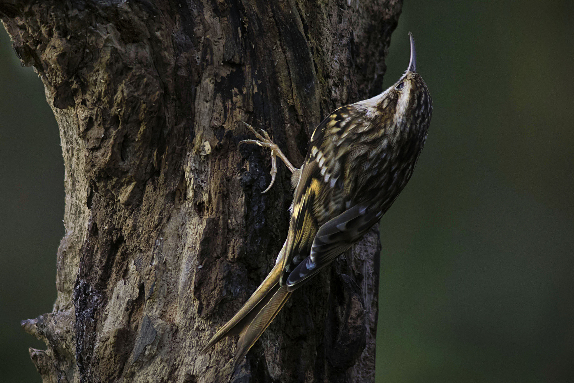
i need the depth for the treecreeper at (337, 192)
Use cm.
17.8 cm or so.
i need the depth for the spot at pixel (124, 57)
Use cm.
15.9 cm or so.
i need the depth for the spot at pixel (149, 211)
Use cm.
17.2 cm or so.
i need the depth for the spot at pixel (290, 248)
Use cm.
16.6 cm or so.
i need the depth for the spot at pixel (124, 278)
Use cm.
17.4 cm or so.
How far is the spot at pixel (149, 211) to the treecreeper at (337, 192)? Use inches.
Straight line: 2.5 in.
